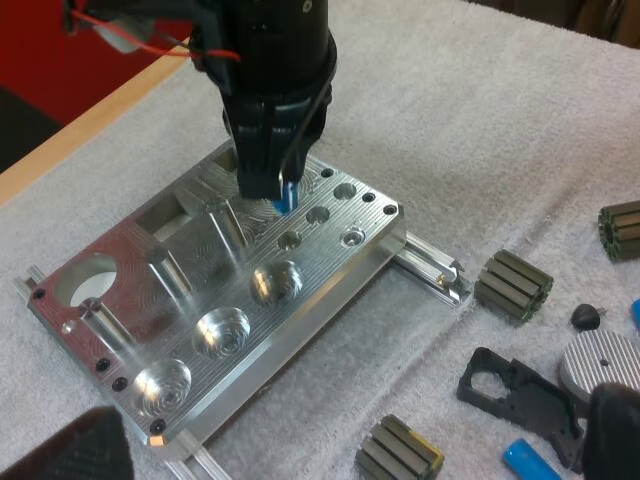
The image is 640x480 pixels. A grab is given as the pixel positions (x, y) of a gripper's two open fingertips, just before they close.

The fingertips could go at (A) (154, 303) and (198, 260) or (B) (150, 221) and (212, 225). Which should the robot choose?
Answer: A

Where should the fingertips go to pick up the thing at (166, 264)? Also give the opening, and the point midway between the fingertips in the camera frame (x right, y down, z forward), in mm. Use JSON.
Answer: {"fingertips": [[149, 295], [197, 263]], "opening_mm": 39, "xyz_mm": [-111, 20, 427]}

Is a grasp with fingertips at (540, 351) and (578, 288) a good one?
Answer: No

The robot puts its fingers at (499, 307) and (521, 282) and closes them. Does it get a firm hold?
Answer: No

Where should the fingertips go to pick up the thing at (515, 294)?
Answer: [[457, 281], [571, 298]]

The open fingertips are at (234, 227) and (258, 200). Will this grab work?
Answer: No

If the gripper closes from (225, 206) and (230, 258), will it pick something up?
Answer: Yes

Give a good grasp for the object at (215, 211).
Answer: [[205, 243], [253, 219]]

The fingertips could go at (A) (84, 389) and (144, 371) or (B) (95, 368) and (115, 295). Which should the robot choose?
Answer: B

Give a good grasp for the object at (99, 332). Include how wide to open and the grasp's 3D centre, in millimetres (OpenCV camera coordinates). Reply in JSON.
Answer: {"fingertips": [[84, 336], [138, 327]], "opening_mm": 38, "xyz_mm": [-148, 54, 410]}

